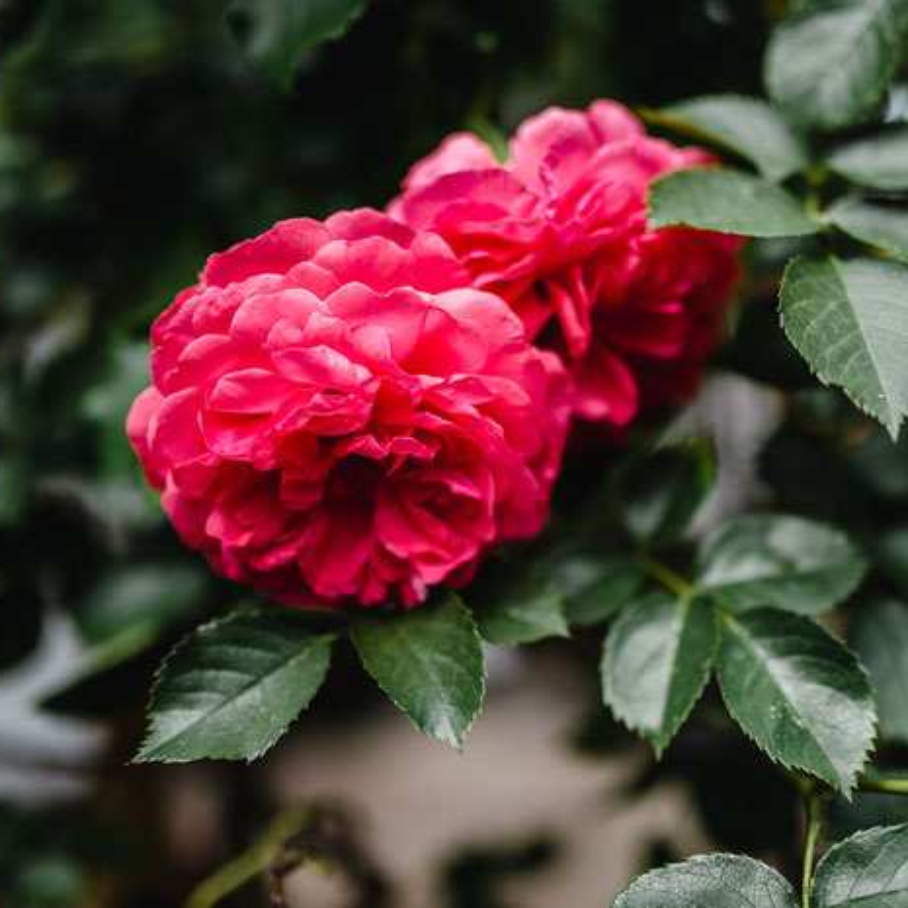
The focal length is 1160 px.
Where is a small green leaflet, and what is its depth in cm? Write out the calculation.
Position in the image: (235, 686)
Edge pixels: (135, 756), (327, 627)
Size in pixels = √((327 - 135)² + (756 - 627)²) = 231 px
Real size ≈ 4.0 cm
Distance = focal length · real size / size in pixels = 1160 · 4.0 / 231 = 20.1 cm
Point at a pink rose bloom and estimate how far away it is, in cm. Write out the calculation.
Position in the image: (346, 416)
Edge pixels: (155, 377), (557, 455)
Size in pixels = √((557 - 155)² + (455 - 377)²) = 409 px
Real size ≈ 6.9 cm
Distance = focal length · real size / size in pixels = 1160 · 6.9 / 409 = 19.6 cm
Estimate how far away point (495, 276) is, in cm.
20.1
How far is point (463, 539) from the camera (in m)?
0.200
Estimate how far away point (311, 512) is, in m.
0.200
